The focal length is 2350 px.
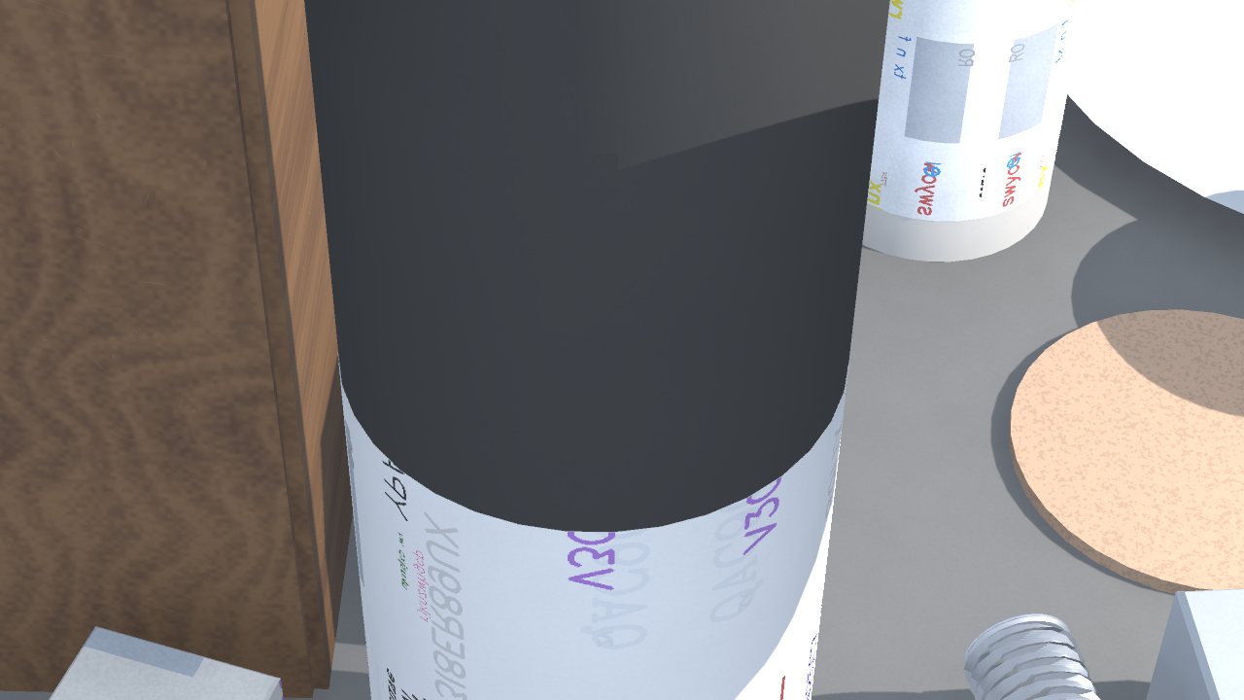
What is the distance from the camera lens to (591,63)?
1.039 ft

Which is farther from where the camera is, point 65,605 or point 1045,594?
point 1045,594

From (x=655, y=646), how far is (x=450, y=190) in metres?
0.102

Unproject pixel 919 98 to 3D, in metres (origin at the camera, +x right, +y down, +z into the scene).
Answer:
(0.078, -0.066, 0.617)

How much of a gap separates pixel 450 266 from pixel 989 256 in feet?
1.117

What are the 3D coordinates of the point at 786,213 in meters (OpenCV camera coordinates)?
(0.024, -0.020, 0.341)

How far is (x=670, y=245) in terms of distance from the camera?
33.3 centimetres

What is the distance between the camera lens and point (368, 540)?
1.349 feet

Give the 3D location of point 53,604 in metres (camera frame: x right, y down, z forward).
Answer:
(-0.126, 0.056, 0.521)

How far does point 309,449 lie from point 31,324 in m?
0.069

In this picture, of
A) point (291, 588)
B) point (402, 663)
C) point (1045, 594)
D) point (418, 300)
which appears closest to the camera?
point (418, 300)

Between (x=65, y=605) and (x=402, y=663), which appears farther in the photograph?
(x=65, y=605)

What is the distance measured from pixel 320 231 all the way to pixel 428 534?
13.9 cm

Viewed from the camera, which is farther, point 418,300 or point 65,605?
point 65,605

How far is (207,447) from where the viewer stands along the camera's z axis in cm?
48.5

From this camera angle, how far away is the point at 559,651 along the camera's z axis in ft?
1.297

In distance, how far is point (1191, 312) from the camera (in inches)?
25.02

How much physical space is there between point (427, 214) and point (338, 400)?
219 millimetres

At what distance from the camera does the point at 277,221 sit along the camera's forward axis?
44.9 cm

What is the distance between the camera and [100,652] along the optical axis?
1.662 ft

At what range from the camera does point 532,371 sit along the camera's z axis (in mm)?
350

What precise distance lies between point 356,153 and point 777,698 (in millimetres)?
145

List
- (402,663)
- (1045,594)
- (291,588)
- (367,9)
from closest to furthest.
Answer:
(367,9) → (402,663) → (291,588) → (1045,594)
